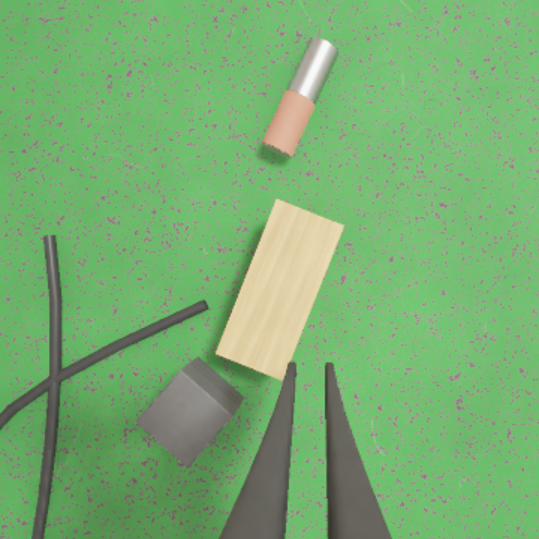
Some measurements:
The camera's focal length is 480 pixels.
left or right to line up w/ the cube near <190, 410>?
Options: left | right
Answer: left
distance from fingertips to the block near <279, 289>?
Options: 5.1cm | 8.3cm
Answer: 5.1cm
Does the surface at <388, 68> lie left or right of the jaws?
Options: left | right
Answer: right
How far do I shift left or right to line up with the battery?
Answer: 0.6cm left
